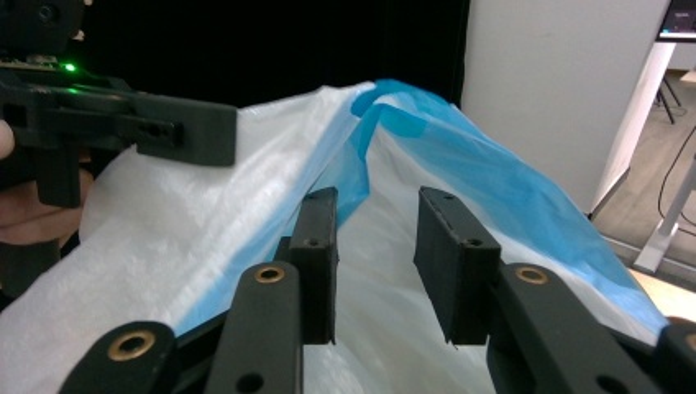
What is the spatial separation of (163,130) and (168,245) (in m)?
0.045

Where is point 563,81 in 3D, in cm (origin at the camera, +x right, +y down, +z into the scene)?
(93.9, -49.9, 153.6)

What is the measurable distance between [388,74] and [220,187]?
151.2 cm

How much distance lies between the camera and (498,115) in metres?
1.768

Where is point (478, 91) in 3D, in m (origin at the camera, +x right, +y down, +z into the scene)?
(0.663, -0.532, 1.797)

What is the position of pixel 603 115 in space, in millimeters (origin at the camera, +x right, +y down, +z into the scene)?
(1073, -338, 1484)

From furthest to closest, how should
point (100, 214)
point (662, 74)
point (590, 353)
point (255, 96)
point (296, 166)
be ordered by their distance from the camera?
point (662, 74), point (255, 96), point (100, 214), point (296, 166), point (590, 353)

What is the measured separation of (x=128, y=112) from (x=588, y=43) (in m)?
1.781

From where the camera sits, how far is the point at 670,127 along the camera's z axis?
2.912m

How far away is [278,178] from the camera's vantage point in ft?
0.398

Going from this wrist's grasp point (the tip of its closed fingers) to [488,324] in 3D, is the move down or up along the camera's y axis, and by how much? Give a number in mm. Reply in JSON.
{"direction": "down", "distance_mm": 21}

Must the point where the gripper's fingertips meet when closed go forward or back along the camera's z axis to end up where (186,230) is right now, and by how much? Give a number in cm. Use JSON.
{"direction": "forward", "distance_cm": 2.7}

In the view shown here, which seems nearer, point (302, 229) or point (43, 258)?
point (302, 229)

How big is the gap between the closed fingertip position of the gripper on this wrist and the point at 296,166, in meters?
0.031

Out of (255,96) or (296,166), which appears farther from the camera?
(255,96)

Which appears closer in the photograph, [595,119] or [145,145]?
[145,145]

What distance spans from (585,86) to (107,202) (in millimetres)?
1799

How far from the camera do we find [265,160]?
130mm

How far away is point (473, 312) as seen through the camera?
0.078 metres

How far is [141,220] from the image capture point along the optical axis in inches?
5.78

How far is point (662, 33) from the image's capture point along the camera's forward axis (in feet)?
4.363

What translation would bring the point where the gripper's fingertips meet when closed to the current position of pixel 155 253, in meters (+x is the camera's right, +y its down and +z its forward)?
(-0.083, 0.015, 0.024)

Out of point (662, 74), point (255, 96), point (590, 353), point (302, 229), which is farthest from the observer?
point (662, 74)

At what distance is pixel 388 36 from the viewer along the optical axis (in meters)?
1.463

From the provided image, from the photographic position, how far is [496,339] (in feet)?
0.239

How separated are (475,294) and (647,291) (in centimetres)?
50.6

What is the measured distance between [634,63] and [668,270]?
823 mm
